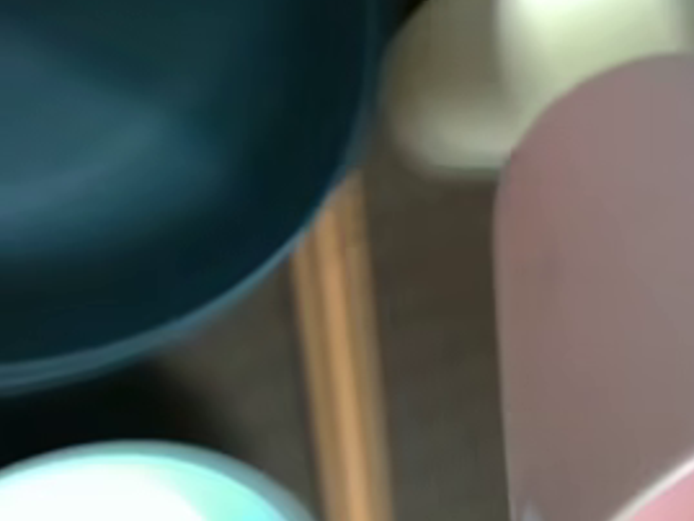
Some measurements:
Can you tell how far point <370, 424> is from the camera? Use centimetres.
The camera is 28.2 cm from point <370, 424>.

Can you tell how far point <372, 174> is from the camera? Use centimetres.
The camera is 28.7 cm from point <372, 174>.

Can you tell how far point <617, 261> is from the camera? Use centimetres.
The camera is 9.3 cm from point <617, 261>.

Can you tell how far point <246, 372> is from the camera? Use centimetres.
The camera is 26.6 cm from point <246, 372>.

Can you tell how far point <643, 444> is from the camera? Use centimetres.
The camera is 7.3 cm from point <643, 444>.

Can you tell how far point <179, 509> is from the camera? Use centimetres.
The camera is 24.9 cm from point <179, 509>.

